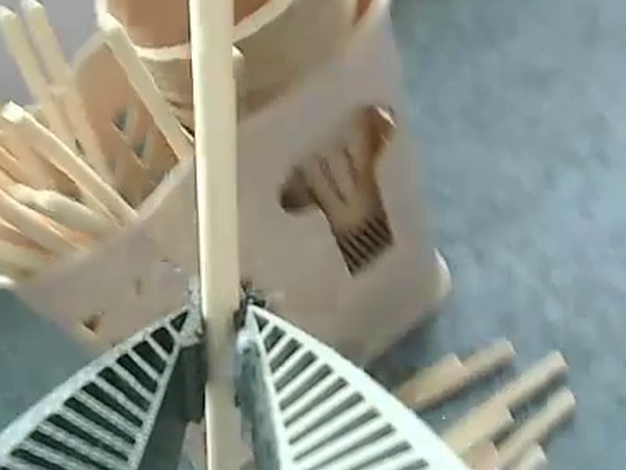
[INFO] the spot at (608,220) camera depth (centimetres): 34
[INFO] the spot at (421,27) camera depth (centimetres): 44
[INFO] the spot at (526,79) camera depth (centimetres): 40
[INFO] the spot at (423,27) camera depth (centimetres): 44
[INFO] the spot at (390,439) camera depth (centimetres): 10
